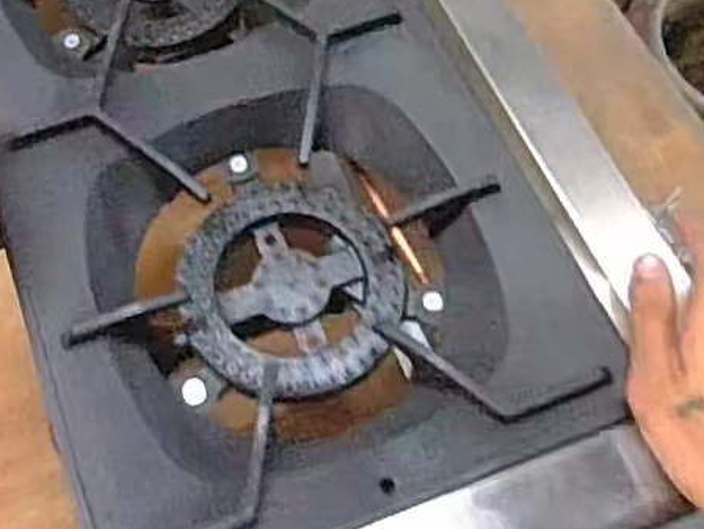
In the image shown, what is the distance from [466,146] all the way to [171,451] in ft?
0.785

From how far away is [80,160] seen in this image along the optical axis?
494 millimetres

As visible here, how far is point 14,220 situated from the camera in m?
0.483

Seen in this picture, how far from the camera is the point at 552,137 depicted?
525 mm

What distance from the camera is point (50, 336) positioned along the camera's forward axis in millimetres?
460

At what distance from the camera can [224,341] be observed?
0.501 meters

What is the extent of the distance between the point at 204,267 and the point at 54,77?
0.156 m

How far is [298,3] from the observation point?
0.559m

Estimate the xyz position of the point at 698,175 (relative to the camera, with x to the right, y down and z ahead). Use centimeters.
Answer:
(30.5, -8.5, 83.7)

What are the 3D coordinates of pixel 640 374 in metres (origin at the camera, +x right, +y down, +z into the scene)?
(0.135, 0.051, 0.455)

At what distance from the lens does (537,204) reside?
51.2 cm

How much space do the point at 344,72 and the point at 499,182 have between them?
115mm

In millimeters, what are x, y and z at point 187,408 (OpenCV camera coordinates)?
(-93, 78, 485)

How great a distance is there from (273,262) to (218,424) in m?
0.099

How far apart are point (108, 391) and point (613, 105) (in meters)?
0.622

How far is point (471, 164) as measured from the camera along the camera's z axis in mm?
519

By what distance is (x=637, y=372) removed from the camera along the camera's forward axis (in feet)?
1.503
